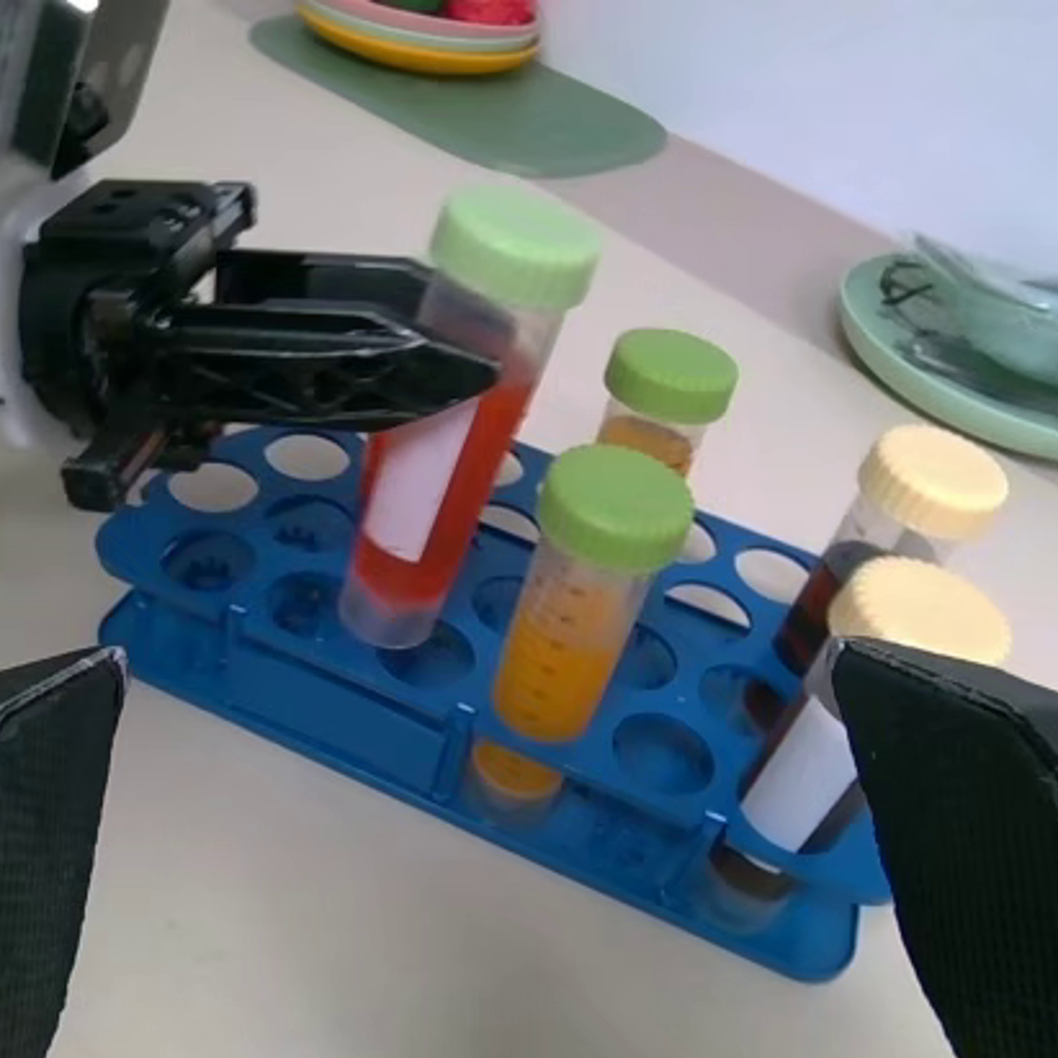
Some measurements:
Going to the green cap at pixel column 616, row 508 after the cream cap at pixel column 925, row 474, would the gripper head right or left?
left

If I poke the left side of the green cap at pixel column 616, row 508, as seen in the image, does it move closer to the cream cap at pixel column 925, row 474?
yes

